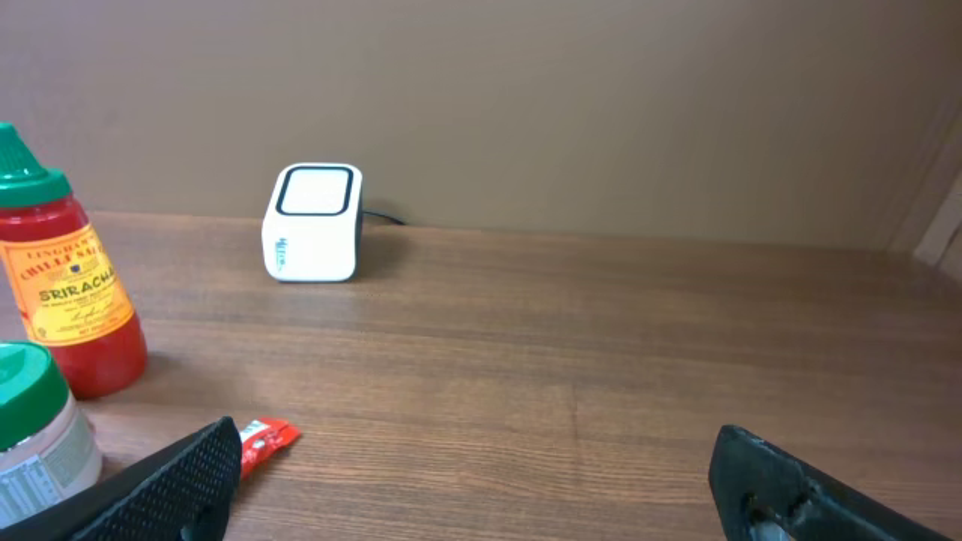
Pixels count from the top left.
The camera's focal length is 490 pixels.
<question>Swinging the camera left or right would put the white scanner farther from the centre of view. Which is it?</question>
<answer>Right</answer>
<question>Which half of the picture would contain the white scanner, left or right, after a flip that keeps the top and bottom edges where they are?</question>
<answer>Right</answer>
<question>Is the horizontal gap from the thin red packet located at [268, 435] to the left edge bigger than half the image width?</question>
<answer>No</answer>
<question>If the camera image is displayed rotated a half-turn, which side, left or right, would the thin red packet located at [268, 435] be on relative to the barcode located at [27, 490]?</question>
<answer>Left</answer>
<question>Is the red sauce bottle located at [78, 314] more or less of a hazard to an arm working on the right side of the view than to one on the left?</question>
<answer>Less</answer>
<question>Does the red sauce bottle located at [78, 314] fail to be farther from the camera than the white scanner?</question>
<answer>Yes</answer>
